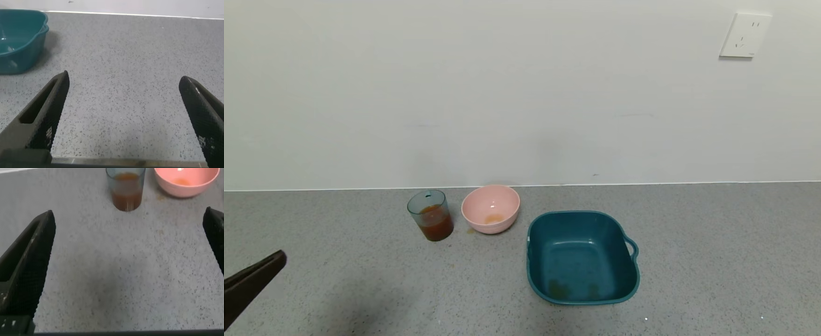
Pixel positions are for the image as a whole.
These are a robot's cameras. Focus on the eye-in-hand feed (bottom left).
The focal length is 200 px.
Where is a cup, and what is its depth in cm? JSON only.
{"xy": [126, 181], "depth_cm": 39.4}
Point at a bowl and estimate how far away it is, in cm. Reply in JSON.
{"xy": [186, 170], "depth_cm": 52.2}
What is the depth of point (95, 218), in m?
0.486
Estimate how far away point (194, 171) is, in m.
0.511
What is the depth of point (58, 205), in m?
0.522
